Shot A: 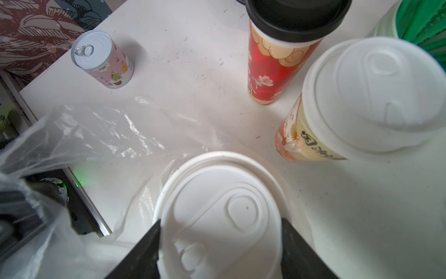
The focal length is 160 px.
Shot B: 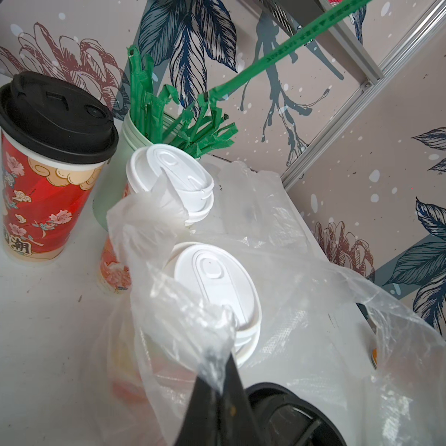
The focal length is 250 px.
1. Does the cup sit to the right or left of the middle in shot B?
left
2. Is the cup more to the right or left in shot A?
right
